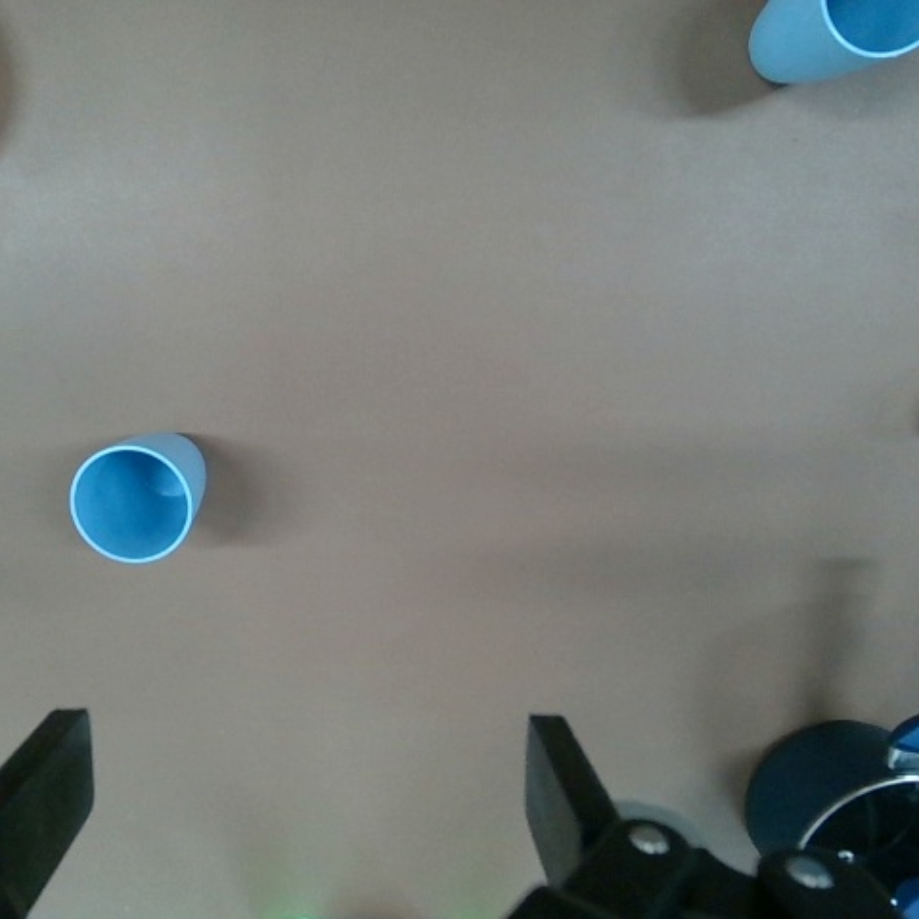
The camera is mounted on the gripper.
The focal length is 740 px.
Figure out the distance from the fingertips to the light-blue cup at pixel <136, 493>.
=> 423 mm from the fingertips.
